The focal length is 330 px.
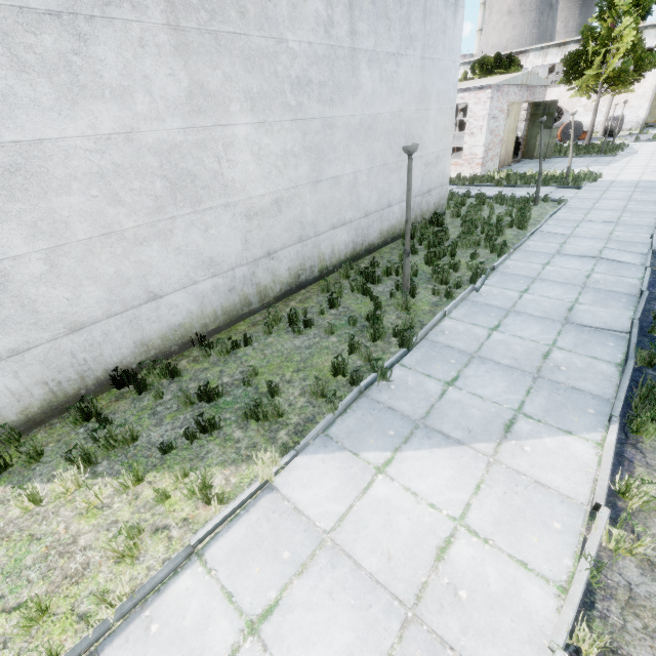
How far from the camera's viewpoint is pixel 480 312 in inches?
282

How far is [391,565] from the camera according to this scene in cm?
324

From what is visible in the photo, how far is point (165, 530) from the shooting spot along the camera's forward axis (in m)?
3.74

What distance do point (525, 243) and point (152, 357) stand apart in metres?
11.1

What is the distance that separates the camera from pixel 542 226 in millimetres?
11680

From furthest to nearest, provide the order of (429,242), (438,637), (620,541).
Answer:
(429,242)
(620,541)
(438,637)

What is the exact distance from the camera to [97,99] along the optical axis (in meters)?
4.74

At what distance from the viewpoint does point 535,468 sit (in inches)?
156

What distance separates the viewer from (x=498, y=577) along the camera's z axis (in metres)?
3.07

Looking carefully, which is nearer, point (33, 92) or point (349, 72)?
point (33, 92)

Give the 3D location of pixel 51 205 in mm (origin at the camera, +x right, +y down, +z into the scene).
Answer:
(-3954, -1753, 4695)

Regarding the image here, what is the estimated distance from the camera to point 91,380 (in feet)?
18.9

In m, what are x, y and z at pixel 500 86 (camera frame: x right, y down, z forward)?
(10.52, -14.71, 19.98)

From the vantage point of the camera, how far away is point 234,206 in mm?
6805

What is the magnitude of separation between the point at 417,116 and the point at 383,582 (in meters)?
12.3

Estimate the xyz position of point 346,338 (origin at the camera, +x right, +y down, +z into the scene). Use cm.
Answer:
(39, 22, 676)

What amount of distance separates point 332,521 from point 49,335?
506 centimetres

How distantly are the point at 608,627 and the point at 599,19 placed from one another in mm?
39865

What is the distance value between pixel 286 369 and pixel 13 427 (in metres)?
4.31

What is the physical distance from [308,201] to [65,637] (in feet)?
26.9

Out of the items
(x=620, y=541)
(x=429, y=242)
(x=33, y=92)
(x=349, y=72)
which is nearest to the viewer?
(x=620, y=541)

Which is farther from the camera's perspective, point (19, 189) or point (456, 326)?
point (456, 326)

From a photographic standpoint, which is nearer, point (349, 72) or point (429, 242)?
point (349, 72)
